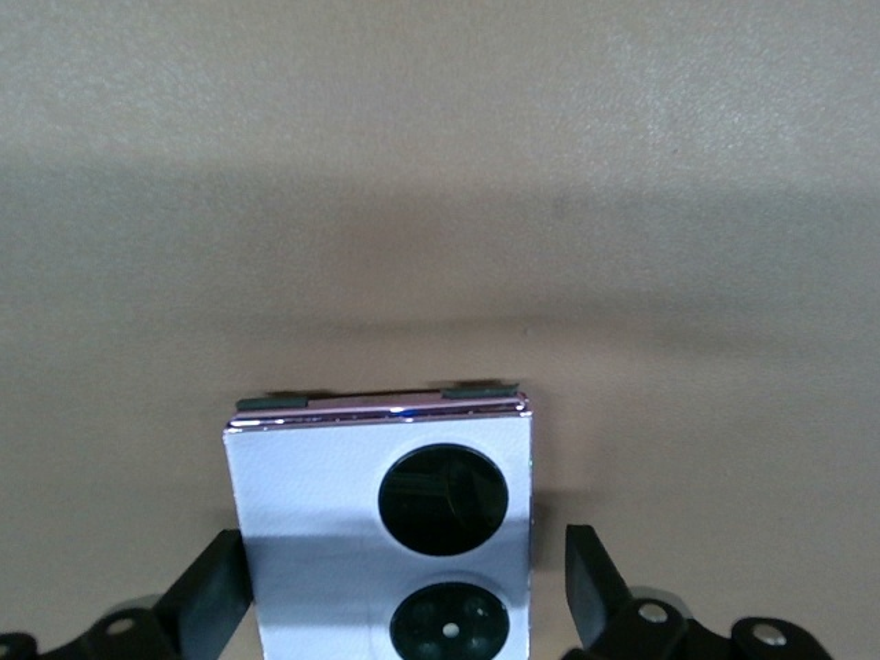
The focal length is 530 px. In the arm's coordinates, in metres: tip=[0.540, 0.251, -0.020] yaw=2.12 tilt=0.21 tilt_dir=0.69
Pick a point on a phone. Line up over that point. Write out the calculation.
Phone: pixel (382, 505)
Going straight down, the gripper lands at: (410, 537)
Gap right in the picture ≈ -0.005 m
Gap up in the picture ≈ 0.029 m
Picture right, in the arm's axes = (cos(yaw), sin(yaw)) = (cos(2.12), sin(2.12)) = (-0.522, 0.853)
Picture up, in the arm's axes = (-sin(yaw), cos(yaw)) = (-0.853, -0.522)
Move = gap right × picture right + gap up × picture up = -0.005 × (-0.522, 0.853) + 0.029 × (-0.853, -0.522) = (-0.022, -0.019) m
Goal = tip + move = (0.540, 0.251) + (-0.022, -0.019) = (0.518, 0.232) m
Distance to move = √((-0.022)² + (-0.019)²) = 0.029 m
Already lined up (within 0.02 m)? 0.029 ≥ 0.02, so no
